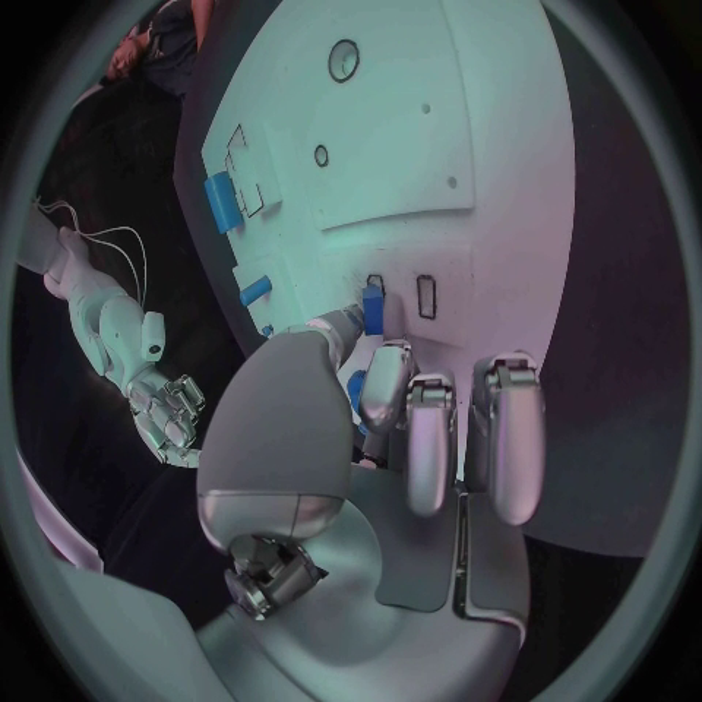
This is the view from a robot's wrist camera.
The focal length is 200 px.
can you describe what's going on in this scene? a metallic robot hand is reaching over a pale board that has outlined holes and slots, with a few blue pieces around it. another robot arm with a mechanical hand is off to the left against a dark background. part of a person is visible in the top left corner.
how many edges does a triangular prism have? a triangular prism has nine edges.
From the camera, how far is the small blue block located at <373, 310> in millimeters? 139 millimeters.
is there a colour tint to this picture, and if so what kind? yes, greenish and pinkish
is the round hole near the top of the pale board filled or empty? the round hole near the top looks empty.
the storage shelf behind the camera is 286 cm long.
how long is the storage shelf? 286 cm
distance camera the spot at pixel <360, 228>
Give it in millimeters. 129 millimeters.
